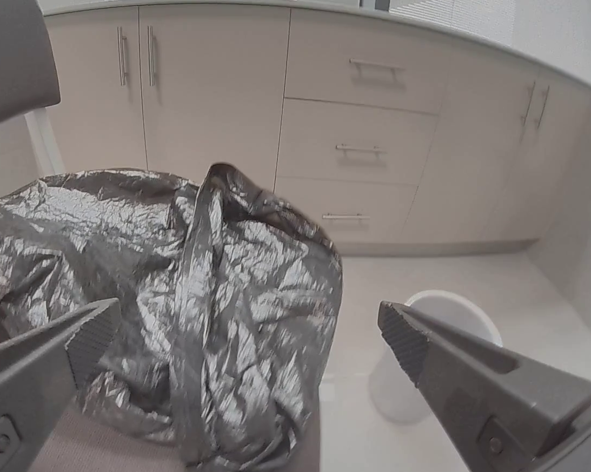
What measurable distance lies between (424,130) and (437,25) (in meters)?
0.287

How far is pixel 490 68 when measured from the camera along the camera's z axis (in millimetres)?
643

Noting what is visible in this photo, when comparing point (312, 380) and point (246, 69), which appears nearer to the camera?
point (312, 380)

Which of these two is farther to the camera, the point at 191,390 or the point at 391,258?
the point at 391,258

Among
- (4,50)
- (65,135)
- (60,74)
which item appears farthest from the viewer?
(65,135)

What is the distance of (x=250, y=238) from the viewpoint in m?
0.349

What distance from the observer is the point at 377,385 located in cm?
69.2

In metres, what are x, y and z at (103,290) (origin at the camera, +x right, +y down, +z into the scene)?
(-0.155, 0.053, 0.202)

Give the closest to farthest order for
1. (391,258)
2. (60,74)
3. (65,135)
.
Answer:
(60,74)
(65,135)
(391,258)

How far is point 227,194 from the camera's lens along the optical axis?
1.218 ft

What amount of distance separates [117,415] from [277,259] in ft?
0.704

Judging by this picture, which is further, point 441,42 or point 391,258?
point 391,258

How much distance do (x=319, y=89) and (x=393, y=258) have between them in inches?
28.34

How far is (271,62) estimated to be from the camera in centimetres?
58.3

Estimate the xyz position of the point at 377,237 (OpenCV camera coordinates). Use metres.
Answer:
(0.280, 0.011, 0.968)

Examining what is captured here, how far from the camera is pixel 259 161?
744 mm

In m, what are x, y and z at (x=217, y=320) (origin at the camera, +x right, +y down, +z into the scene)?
(-0.062, 0.072, 0.229)

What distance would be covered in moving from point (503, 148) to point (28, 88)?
1.199m

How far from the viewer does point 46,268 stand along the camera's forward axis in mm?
163

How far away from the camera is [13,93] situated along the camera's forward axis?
0.654ft

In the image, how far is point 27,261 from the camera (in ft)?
0.507

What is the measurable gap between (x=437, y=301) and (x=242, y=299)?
53.7 cm

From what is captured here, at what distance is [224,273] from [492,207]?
106.3cm
